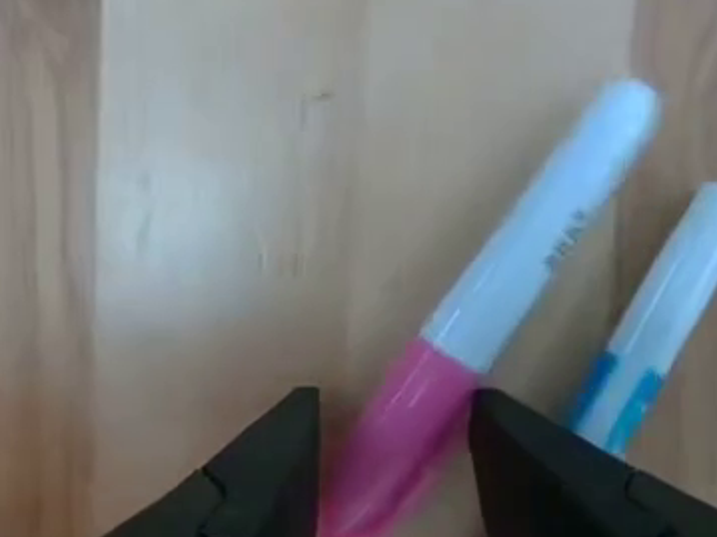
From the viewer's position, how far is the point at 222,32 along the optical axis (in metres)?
0.109

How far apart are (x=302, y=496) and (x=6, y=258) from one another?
68 millimetres

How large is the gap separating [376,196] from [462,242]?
0.016 metres

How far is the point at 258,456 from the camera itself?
7.7 centimetres

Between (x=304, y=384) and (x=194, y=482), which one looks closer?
(x=194, y=482)

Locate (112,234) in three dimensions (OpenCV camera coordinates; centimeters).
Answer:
(-4.2, -0.6, 11.0)

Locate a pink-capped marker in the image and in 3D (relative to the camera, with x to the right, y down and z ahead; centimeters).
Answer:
(500,312), at (2.2, 0.7, 10.1)

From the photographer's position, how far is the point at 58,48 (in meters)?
0.109

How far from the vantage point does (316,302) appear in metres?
0.110

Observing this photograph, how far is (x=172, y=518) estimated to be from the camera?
6.1 centimetres

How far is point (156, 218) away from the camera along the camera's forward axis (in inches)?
4.31

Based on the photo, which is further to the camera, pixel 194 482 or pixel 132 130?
pixel 132 130

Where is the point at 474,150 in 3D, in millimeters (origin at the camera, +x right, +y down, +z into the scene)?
(19, -19, 109)

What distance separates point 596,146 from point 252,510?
0.074 m

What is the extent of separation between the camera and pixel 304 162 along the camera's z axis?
0.109 metres

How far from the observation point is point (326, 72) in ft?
0.356
